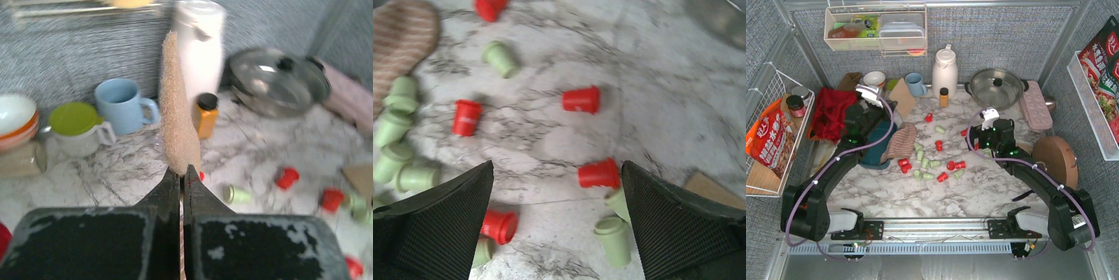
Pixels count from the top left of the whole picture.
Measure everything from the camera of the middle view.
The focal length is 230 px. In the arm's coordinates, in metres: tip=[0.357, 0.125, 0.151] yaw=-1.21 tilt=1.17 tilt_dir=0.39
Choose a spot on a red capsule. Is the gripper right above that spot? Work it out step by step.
Red capsule: pixel (598, 173)
Going straight down, the gripper lands at: (564, 187)
Offset right in the picture ≈ 0.038 m
Offset up in the picture ≈ 0.011 m
Picture right, in the arm's axes = (cos(yaw), sin(yaw)) = (cos(-1.21), sin(-1.21)) = (0.353, -0.936)
Picture up, in the arm's axes = (-sin(yaw), cos(yaw)) = (0.936, 0.353)
Move = offset right × picture right + offset up × picture up = 0.038 × (0.353, -0.936) + 0.011 × (0.936, 0.353) = (0.024, -0.032) m
Goal = tip + move = (0.357, 0.125) + (0.024, -0.032) = (0.381, 0.093) m
Length of the move = √(0.024² + (-0.032)²) = 0.040 m
Lined up (within 0.02 m)? 0.040 ≥ 0.02, so no
